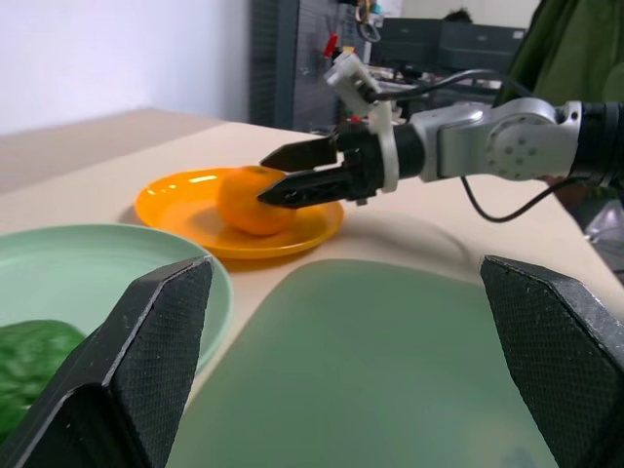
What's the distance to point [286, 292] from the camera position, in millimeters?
approximately 277 millimeters
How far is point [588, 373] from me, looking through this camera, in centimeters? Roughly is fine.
approximately 6 centimeters
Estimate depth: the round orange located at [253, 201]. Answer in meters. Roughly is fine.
approximately 0.32 meters
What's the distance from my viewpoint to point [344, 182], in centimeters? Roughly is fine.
approximately 31 centimeters
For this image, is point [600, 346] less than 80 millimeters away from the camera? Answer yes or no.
yes
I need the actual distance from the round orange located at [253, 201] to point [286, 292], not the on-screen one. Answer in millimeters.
approximately 88 millimeters
